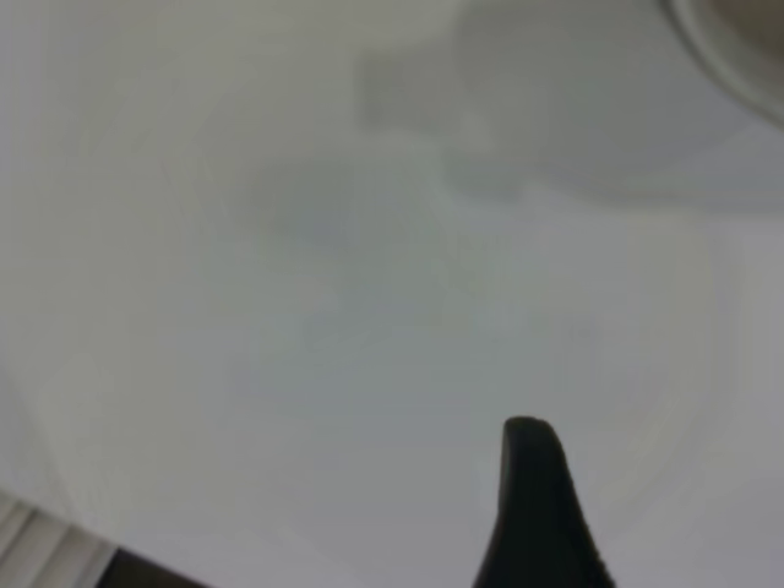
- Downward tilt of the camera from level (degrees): 51 deg
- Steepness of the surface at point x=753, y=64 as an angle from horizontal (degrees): 19 deg
